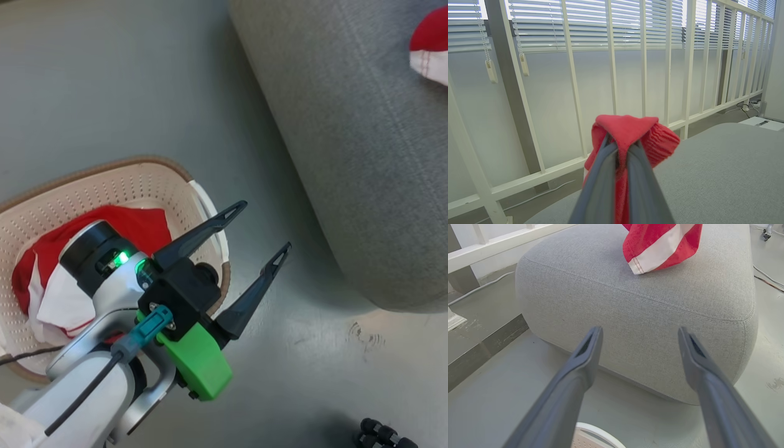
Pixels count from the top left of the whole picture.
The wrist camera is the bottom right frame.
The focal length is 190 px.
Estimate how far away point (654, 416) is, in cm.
48.5
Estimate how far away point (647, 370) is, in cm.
38.3
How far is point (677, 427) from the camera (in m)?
0.47
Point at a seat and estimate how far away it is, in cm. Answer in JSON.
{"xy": [656, 305], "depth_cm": 31.9}
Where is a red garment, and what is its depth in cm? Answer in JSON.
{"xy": [665, 227], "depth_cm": 30.5}
